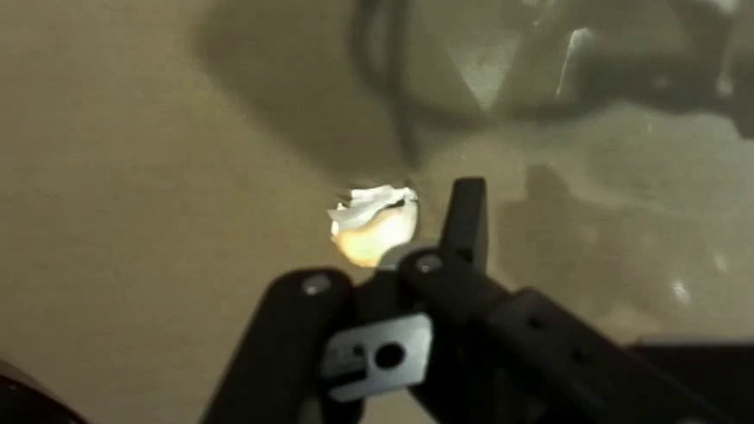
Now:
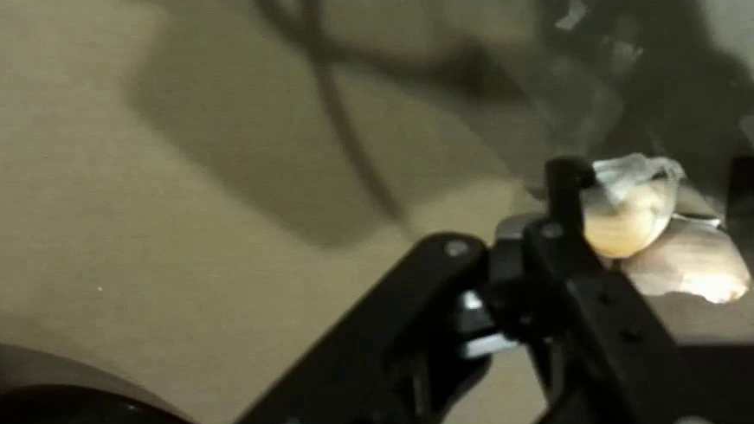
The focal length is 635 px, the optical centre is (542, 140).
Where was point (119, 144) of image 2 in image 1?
[17, 164]
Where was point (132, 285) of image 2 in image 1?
[17, 277]
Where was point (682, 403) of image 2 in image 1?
on the gripper
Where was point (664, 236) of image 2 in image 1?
hidden
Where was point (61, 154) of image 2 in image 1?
out of view
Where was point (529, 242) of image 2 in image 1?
on the gripper
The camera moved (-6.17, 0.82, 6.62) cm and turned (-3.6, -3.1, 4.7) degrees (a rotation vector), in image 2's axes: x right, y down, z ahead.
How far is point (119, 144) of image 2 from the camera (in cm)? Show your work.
Match in image 1: (17, 164)
Lens distortion: small
Without the rotation = (17, 164) rotated by (3.6, 3.1, -4.7) degrees = (75, 164)
Shift in x = 75 − 119 = -44 px
Pixels from centre = 75 − 542 = -467 px
Depth = (focal length × move right − pixels from centre × move ahead) ÷ shift = (635 × (-6.17) − (-467) × 6.62) ÷ (-44) = (-3917.95 − (-3091.54)) ÷ (-44) = -826.41 ÷ (-44) = 18.8 cm
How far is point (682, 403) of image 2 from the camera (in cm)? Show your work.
Match in image 1: it moves with the camera, so can't triangulate
Depth by eye ≈ 7.3 cm
